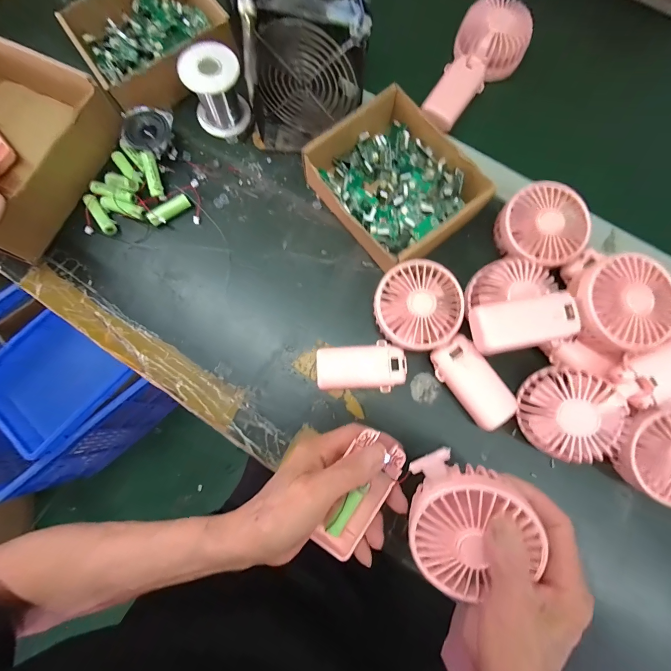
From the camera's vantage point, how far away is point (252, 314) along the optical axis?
1.252 ft

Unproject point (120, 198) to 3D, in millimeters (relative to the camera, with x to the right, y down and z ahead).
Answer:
(-243, -156, 369)

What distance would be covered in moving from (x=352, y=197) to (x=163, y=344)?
0.891 feet

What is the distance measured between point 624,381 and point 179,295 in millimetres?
463

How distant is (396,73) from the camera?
70.3 cm

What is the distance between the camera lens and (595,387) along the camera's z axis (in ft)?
0.97

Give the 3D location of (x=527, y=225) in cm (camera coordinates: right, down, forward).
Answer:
(20.2, -11.6, 34.3)

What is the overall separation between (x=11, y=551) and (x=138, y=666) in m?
0.14

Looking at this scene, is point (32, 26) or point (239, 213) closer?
point (239, 213)

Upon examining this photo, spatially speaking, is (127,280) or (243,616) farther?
(127,280)

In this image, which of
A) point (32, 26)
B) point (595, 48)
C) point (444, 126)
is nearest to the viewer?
point (444, 126)

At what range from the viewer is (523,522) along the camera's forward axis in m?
0.22

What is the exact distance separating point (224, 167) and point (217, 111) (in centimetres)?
6.6

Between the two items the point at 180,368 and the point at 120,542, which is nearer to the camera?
the point at 120,542

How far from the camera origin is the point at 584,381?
0.983ft

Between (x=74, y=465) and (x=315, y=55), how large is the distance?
987mm

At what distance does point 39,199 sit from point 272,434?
34.5 centimetres

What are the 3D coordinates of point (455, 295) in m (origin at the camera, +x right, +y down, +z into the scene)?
(0.123, -0.041, 0.335)

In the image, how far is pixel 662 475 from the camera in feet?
0.97

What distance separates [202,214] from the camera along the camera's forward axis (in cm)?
38.5

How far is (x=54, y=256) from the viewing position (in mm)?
378

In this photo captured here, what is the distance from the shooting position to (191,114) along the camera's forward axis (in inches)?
16.20

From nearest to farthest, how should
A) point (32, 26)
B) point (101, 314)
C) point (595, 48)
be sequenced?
point (101, 314) < point (32, 26) < point (595, 48)
